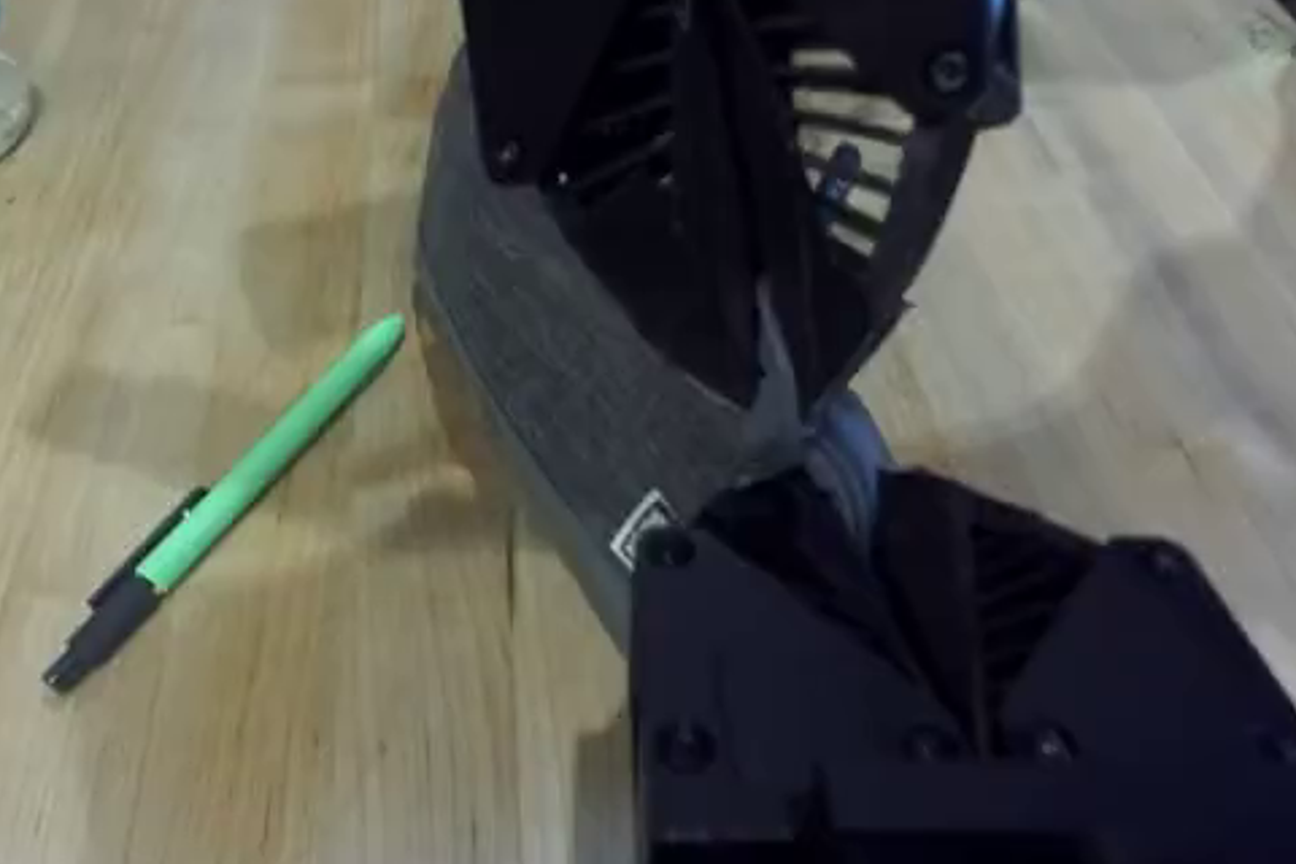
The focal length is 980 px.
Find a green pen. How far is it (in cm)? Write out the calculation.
Location: (209, 511)
Edges: (47, 684), (394, 314)
Size in pixels = sqrt((394 - 47)**2 + (684 - 314)**2) = 507 px
True size ~ 14.4 cm
Depth = focal length * true size / size in pixels = 980 * 14.4 / 507 = 27.8 cm
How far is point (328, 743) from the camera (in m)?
0.245
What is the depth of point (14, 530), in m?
0.280
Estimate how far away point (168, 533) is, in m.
0.274
